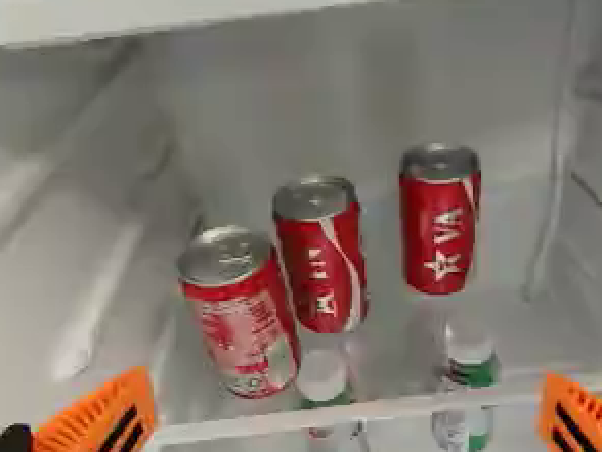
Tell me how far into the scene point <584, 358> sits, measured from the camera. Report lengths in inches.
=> 17.9in
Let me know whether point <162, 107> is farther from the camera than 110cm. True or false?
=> False
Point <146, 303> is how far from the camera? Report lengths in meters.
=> 0.366m
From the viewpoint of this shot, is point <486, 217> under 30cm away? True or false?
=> False
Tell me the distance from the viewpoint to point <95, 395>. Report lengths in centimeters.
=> 15.7cm
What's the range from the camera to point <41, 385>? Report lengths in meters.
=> 0.245m
